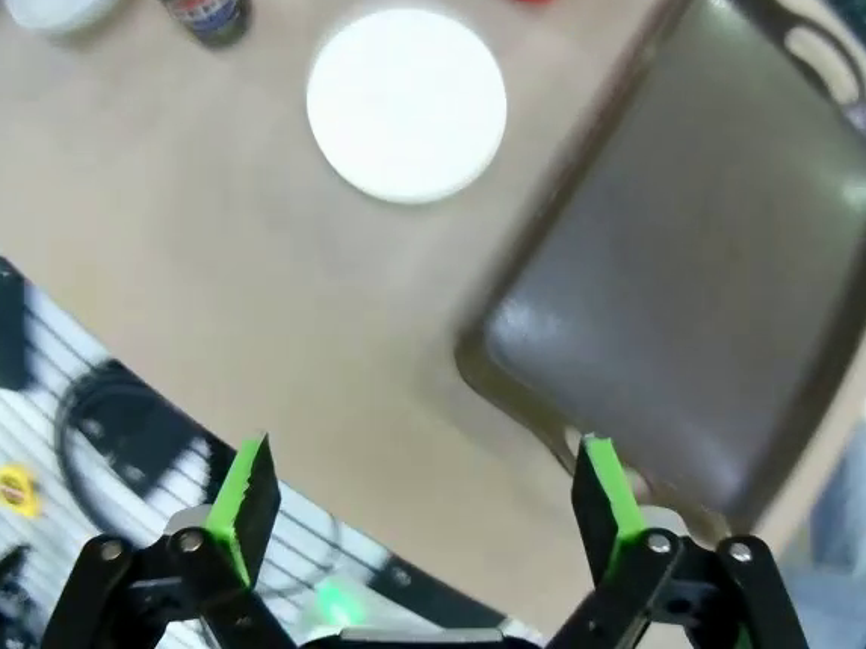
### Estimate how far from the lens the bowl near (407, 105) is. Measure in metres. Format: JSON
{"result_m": 0.30}

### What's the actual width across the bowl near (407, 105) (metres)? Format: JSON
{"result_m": 0.12}

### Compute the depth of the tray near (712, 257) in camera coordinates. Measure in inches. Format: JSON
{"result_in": 14}

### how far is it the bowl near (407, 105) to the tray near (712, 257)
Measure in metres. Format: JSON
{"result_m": 0.24}

